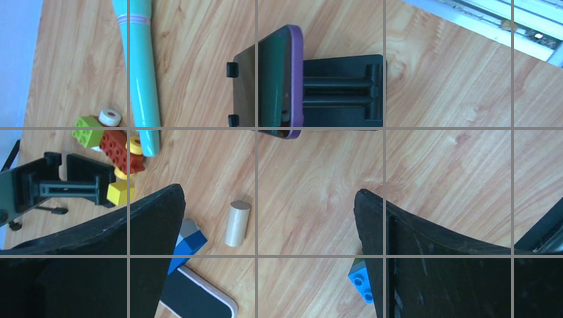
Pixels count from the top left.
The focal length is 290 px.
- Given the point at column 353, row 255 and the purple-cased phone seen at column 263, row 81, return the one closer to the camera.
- The purple-cased phone seen at column 263, row 81 is closer to the camera.
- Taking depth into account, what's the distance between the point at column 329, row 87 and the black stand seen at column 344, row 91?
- They're about 0.014 meters apart.
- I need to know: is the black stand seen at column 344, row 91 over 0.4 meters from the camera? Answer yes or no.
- no
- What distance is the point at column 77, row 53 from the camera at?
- About 0.444 meters from the camera.
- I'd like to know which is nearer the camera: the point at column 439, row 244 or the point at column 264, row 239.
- The closer one is the point at column 439, row 244.
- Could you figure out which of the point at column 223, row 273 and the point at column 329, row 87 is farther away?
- The point at column 223, row 273 is further away.
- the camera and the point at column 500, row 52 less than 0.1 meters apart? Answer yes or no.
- no
